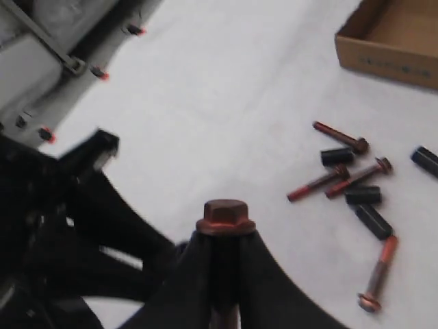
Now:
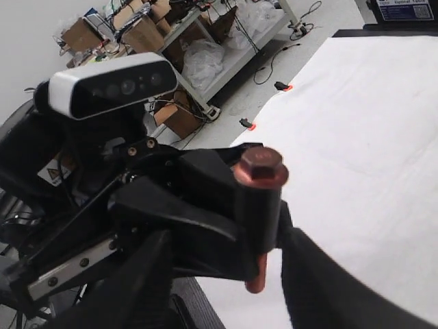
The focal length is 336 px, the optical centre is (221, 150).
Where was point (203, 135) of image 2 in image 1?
[68, 93]
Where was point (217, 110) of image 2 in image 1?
[82, 62]
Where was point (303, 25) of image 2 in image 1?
out of view
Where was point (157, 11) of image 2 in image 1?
out of view
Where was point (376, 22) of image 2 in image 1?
out of view
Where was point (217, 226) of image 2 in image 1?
moved
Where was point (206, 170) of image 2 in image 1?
moved
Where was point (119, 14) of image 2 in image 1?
out of view
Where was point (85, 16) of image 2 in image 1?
out of view
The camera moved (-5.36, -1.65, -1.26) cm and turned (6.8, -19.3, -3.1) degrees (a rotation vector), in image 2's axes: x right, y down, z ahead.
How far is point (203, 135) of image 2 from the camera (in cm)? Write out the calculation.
Match in image 1: (68, 93)
Lens distortion: small
Without the rotation = (68, 93) rotated by (-6.8, 19.3, 3.1) degrees = (194, 132)
Disparity in x = 194 - 203 = -9 px, too small to triangulate
Depth: about 262.8 cm
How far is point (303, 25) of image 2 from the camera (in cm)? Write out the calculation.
Match in image 1: out of view, so can't triangulate
Depth: about 278.7 cm
